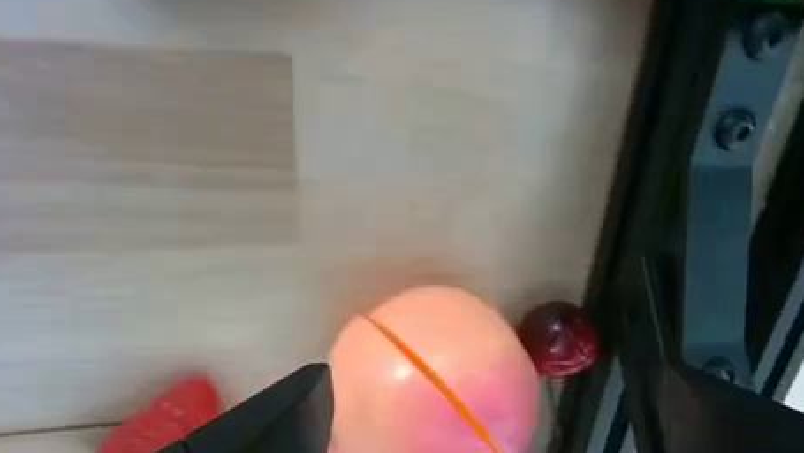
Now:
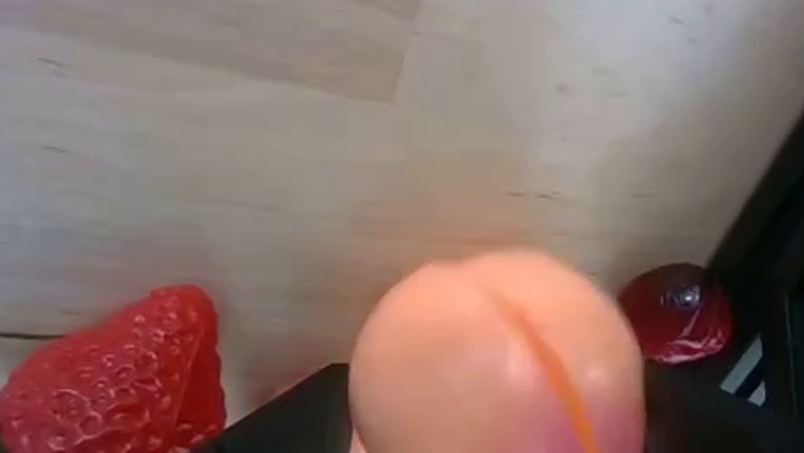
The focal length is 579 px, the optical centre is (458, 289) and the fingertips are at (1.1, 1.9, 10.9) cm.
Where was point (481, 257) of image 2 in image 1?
[380, 305]
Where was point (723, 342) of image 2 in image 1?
[593, 357]
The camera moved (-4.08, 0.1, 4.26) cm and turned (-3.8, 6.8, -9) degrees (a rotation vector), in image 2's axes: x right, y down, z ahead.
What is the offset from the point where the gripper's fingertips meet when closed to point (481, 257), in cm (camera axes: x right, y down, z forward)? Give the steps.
Match in image 1: (380, 305)
Lens distortion: small
Without the rotation = (380, 305) rotated by (3.8, -6.8, 9) degrees = (310, 248)
Disparity in x = 310 - 481 = -171 px
Pixels from centre = 310 - 458 = -148 px
Depth = (focal length * move right - pixels from centre * move ahead) / disparity = (579 * (-4.08) - (-148) * 4.26) / (-171) = (-2362.32 - (-630.48)) / (-171) = -1731.84 / (-171) = 10.1 cm
Right of the camera = (x - centre x) * depth / focal length = (481 - 458) * 10.1 / 579 = 0.4 cm
Down from the camera = (y - centre y) * depth / focal length = (257 - 289) * 10.1 / 579 = -0.6 cm
From the fingertips = (right, down, depth) - fingertips = (0.4, -0.6, 10.1) - (1.1, 1.9, 10.9) = (-0.7, -2.5, -0.8) cm
Between the fingers? no
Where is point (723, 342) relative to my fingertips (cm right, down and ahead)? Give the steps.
Match in image 1: (593, 357)
Lens distortion: small
Without the rotation = (593, 357) rotated by (3.8, -6.8, 9) degrees = (513, 332)
Disparity in x = 513 - 723 = -210 px
Pixels from centre = 513 - 458 = 55 px
Depth = (focal length * move right - pixels from centre * move ahead) / disparity = (579 * (-4.08) - 55 * 4.26) / (-210) = (-2362.32 - 234.3) / (-210) = -2596.62 / (-210) = 12.4 cm
Right of the camera = (x - centre x) * depth / focal length = (723 - 458) * 12.4 / 579 = 5.7 cm
Down from the camera = (y - centre y) * depth / focal length = (342 - 289) * 12.4 / 579 = 1.1 cm
From the fingertips = (right, down, depth) - fingertips = (5.7, 1.1, 12.4) - (1.1, 1.9, 10.9) = (4.6, -0.8, 1.5) cm
Between the fingers? no
